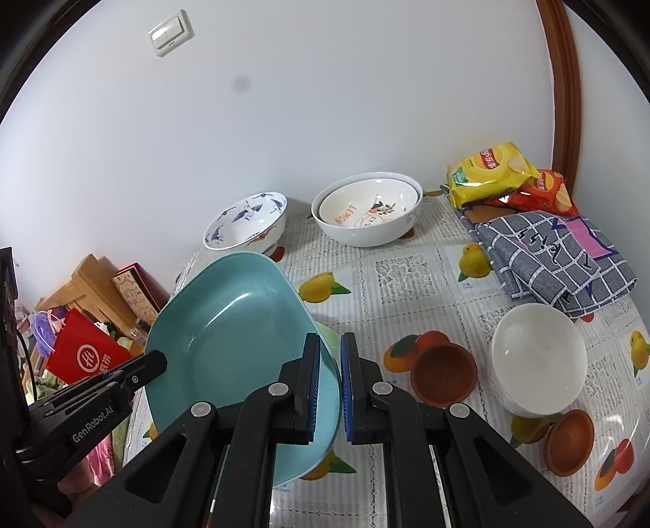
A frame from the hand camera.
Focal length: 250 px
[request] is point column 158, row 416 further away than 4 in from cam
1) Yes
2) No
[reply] 1) Yes
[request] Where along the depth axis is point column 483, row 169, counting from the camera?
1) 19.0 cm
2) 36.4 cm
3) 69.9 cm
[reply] 2) 36.4 cm
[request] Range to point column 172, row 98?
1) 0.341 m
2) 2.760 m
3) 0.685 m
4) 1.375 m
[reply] 1) 0.341 m
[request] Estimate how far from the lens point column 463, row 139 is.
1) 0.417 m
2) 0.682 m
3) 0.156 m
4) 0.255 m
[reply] 1) 0.417 m
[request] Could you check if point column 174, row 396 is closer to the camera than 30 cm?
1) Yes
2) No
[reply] 1) Yes
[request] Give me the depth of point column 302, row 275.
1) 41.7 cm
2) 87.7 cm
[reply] 1) 41.7 cm
